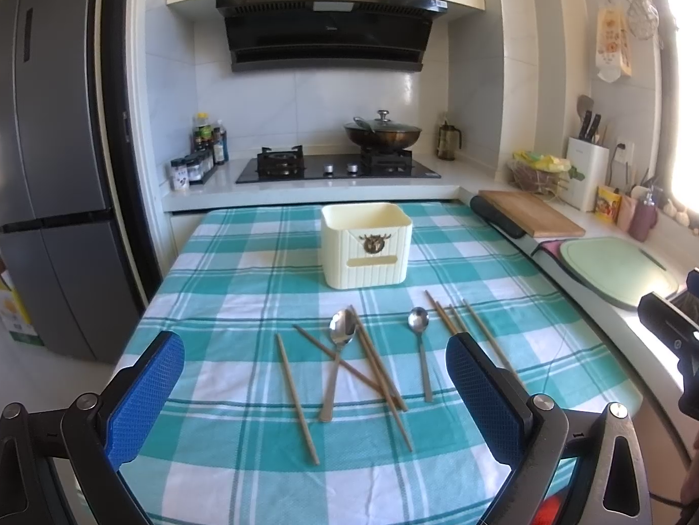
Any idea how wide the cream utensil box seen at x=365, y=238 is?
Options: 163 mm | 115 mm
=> 163 mm
